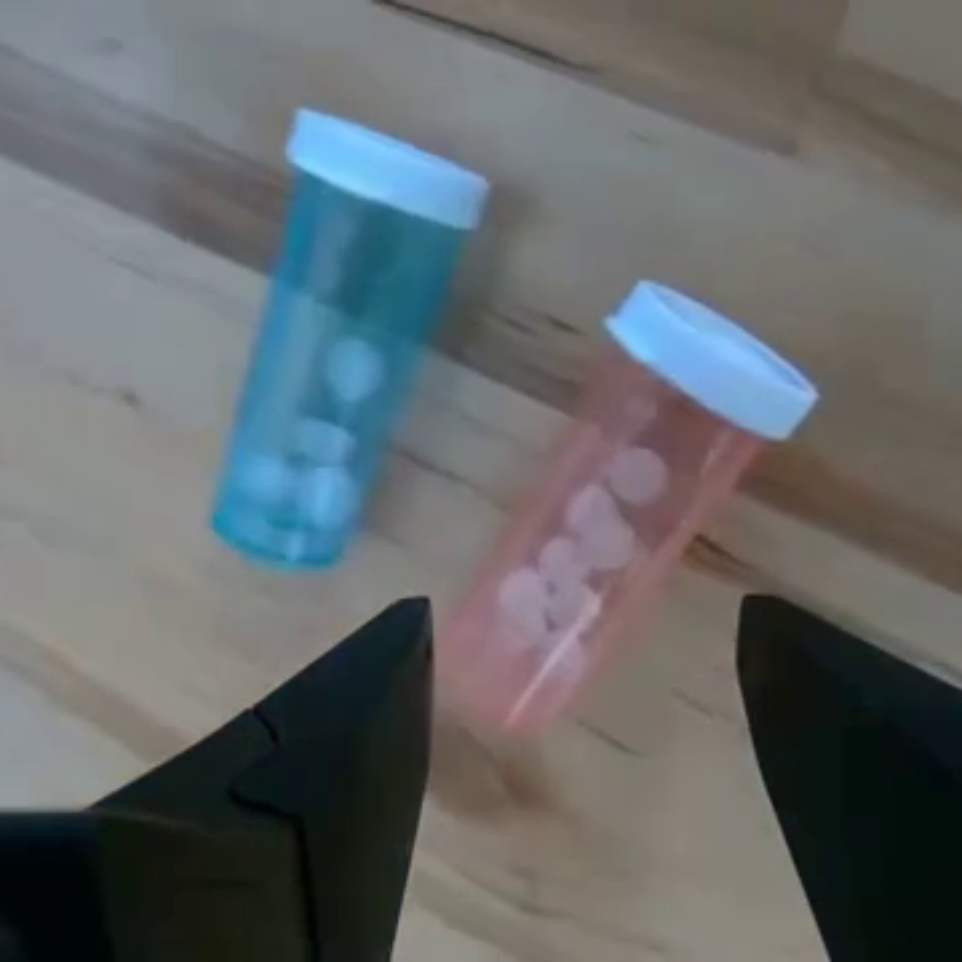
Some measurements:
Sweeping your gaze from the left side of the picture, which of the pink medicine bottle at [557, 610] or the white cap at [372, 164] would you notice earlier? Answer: the white cap
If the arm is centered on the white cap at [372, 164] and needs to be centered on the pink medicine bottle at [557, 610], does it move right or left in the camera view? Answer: right
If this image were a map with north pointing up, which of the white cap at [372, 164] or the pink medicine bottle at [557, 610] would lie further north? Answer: the white cap
